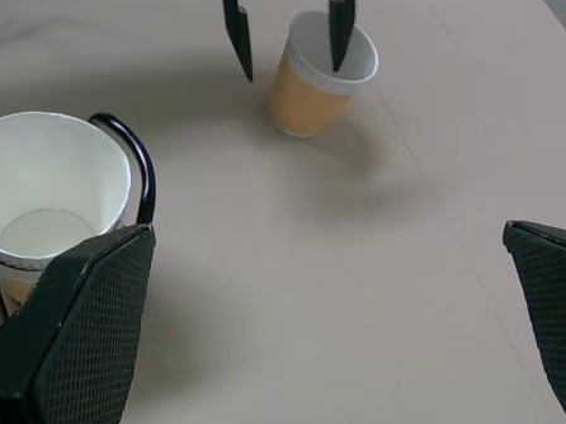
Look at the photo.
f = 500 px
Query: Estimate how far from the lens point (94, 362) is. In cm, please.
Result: 7.2 centimeters
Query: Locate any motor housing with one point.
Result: I can't tell, because I don't see any motor housing.
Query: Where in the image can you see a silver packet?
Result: This photo doesn't show any silver packet.
